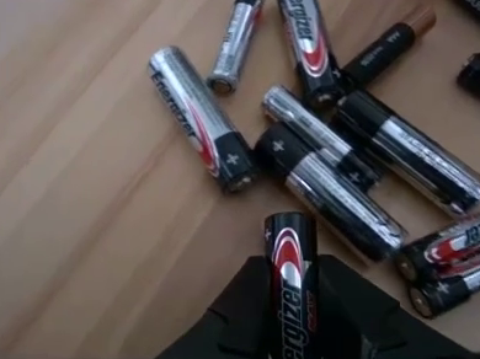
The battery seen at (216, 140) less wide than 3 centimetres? Yes.
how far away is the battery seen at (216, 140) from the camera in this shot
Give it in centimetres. 11.2 centimetres.
